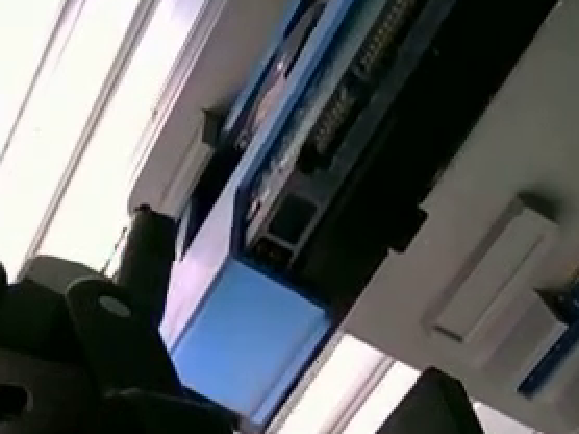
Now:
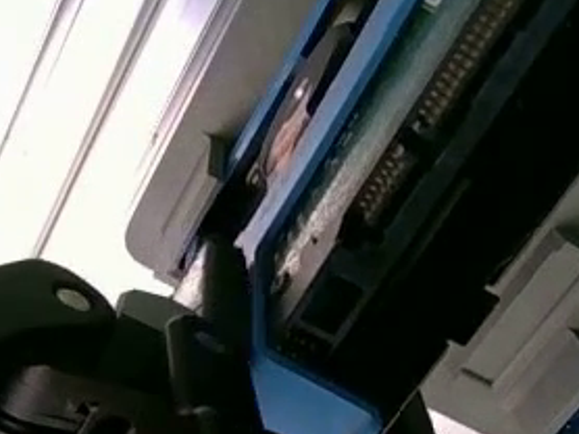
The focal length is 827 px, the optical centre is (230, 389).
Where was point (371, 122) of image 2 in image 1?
[330, 78]
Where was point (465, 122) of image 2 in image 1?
[399, 70]
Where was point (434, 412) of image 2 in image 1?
[410, 369]
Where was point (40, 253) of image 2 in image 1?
[50, 220]
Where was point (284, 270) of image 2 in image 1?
[257, 200]
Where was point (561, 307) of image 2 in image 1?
[524, 269]
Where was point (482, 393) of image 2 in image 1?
[453, 349]
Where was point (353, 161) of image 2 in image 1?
[313, 109]
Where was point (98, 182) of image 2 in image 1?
[103, 155]
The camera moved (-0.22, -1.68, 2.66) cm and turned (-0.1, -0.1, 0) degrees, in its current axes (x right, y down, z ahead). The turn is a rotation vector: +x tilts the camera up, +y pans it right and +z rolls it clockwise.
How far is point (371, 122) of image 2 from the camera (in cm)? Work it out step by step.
Same point in image 1: (330, 78)
Lens distortion: small
With the camera's turn undone = (330, 78) rotated by (0.1, 0.1, 0) degrees = (332, 76)
Disparity in y = 76 - 122 = -46 px
Pixels from centre = 76 - 389 = -313 px
Depth = (focal length * move down - pixels from centre * move ahead) / disparity = (827 * (-1.68) - (-313) * 2.66) / (-46) = (-1389.36 - (-832.58)) / (-46) = -556.78 / (-46) = 12.1 cm
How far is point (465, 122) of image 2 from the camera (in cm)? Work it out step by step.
Same point in image 1: (399, 70)
Lens distortion: small
With the camera's turn undone = (399, 70) rotated by (0.1, 0.1, 0) degrees = (401, 68)
Disparity in x = 401 - 465 = -64 px
Pixels from centre = 401 - 230 = 171 px
Depth = (focal length * move right - pixels from centre * move ahead) / disparity = (827 * (-0.22) - 171 * 2.66) / (-64) = (-181.94 - 454.86) / (-64) = -636.8 / (-64) = 9.9 cm
